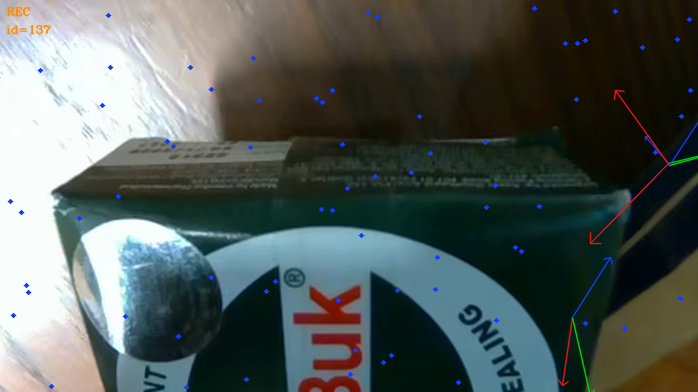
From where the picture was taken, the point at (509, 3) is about 8.8 cm away.
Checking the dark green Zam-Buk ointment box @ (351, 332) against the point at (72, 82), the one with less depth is the dark green Zam-Buk ointment box @ (351, 332).
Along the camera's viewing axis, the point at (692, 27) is 9.2 cm out.
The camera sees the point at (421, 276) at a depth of 6.1 cm.
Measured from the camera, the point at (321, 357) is 6.5 cm away.
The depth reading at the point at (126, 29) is 8.6 cm.
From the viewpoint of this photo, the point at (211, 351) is 6.5 cm away.
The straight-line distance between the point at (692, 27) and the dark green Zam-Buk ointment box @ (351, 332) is 8.0 cm.
